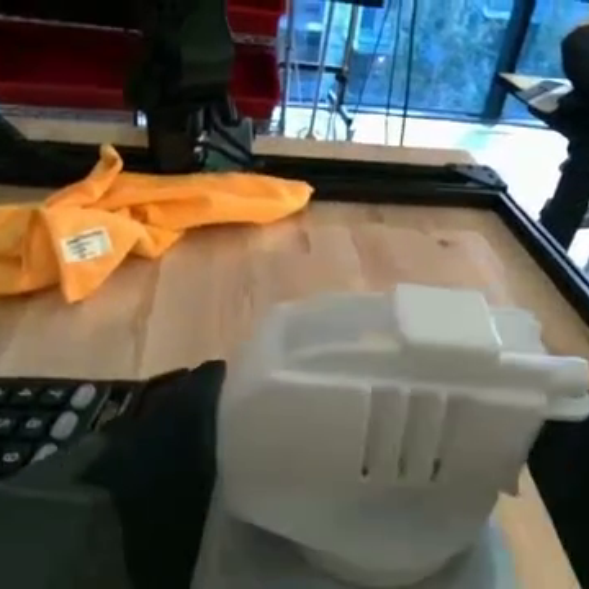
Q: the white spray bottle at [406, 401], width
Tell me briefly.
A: Something like 4.8 centimeters.
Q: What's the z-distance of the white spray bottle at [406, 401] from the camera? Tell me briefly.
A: About 7.7 centimeters from the camera.
